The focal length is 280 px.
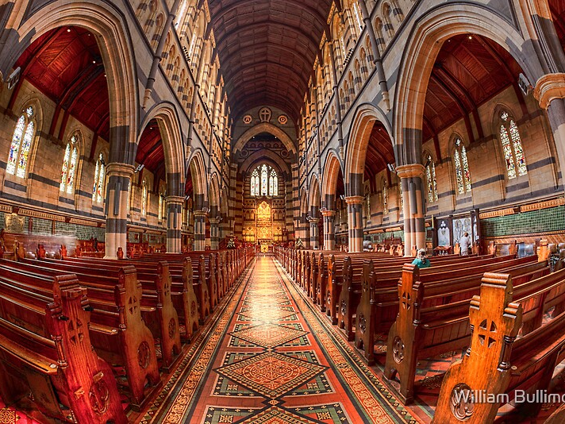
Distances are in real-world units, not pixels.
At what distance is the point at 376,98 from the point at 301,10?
11970 millimetres

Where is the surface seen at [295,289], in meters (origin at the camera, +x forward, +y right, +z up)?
(8.28, 0.39, -2.27)

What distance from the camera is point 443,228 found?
44.5 ft

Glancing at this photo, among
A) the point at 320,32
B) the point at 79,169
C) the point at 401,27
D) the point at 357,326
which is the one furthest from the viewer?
the point at 320,32

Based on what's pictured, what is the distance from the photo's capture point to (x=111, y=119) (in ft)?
29.7

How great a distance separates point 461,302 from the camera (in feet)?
8.20

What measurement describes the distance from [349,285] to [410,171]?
668 centimetres

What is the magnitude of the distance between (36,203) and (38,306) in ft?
36.3

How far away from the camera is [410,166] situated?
9.24m

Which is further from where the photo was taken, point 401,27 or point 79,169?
point 79,169

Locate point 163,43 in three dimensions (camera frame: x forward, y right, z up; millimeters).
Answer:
(10740, -4455, 6346)

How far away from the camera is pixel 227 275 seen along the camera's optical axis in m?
7.84

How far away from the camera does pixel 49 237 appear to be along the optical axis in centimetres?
1063

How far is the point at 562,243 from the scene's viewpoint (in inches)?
311

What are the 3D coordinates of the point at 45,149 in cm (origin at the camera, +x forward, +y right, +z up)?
(1092, -899, 236)

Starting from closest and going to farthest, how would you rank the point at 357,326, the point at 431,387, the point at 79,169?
1. the point at 431,387
2. the point at 357,326
3. the point at 79,169

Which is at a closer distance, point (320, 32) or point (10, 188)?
point (10, 188)

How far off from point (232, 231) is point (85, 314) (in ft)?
99.8

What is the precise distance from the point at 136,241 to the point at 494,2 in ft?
61.0

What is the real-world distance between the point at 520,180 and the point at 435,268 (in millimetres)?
8666

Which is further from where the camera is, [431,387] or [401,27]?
[401,27]

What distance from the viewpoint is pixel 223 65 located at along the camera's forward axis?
23.0m

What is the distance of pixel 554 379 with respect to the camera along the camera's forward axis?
7.68ft
